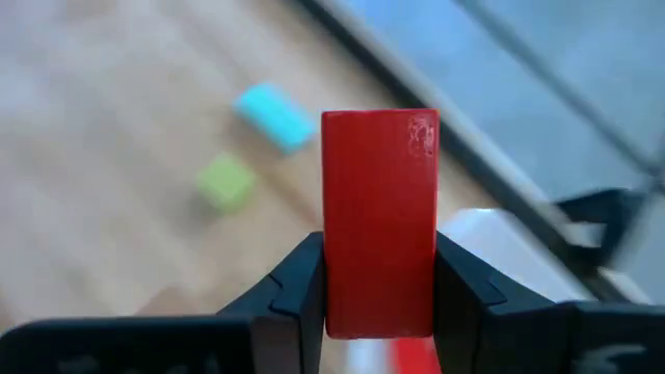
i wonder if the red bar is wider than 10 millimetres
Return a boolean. true
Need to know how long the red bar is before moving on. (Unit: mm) about 60 millimetres
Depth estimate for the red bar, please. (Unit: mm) about 87 millimetres
